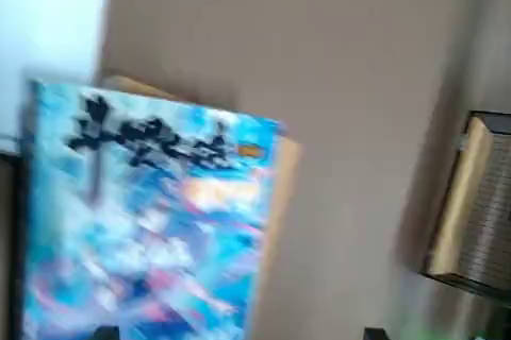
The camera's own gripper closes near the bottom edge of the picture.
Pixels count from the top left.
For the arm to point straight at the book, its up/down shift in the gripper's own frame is 0.7cm up.
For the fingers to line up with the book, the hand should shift 5.9cm to the left.
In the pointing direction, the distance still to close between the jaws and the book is 7.8cm.
